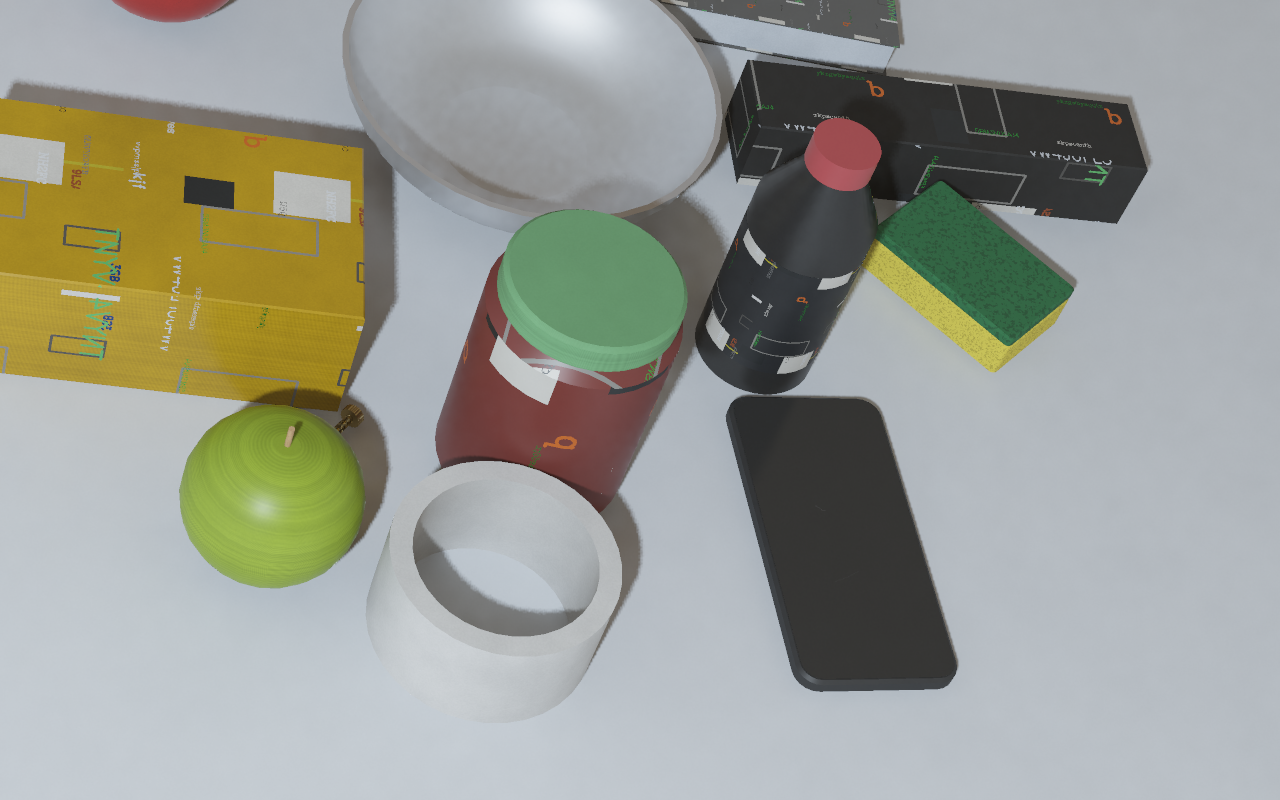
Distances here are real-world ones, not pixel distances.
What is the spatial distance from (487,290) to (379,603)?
13.2 centimetres

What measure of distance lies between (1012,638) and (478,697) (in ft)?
0.83

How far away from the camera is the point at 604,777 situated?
1.11 m

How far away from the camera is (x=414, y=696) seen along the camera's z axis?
3.647ft

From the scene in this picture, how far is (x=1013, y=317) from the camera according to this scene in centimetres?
130.0

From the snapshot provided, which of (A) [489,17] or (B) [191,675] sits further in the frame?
(A) [489,17]

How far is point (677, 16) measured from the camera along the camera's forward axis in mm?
1391

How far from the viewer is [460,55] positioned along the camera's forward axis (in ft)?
4.39

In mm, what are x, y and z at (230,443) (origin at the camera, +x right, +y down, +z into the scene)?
(-159, 17, 1087)

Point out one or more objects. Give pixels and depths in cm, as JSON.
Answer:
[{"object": "jar", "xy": [567, 352], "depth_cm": 109.4}]

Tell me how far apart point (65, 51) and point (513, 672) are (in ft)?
1.29

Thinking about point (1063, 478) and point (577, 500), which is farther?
point (1063, 478)

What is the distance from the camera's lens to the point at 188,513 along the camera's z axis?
1.09 m

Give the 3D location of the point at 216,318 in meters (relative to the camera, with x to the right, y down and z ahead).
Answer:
(-0.172, -0.033, 1.139)

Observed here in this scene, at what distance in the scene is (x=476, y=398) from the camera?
113.7 cm

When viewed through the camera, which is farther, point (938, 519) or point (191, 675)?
point (938, 519)

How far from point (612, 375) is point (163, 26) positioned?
33.6 centimetres

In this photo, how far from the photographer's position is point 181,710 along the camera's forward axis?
107.9cm
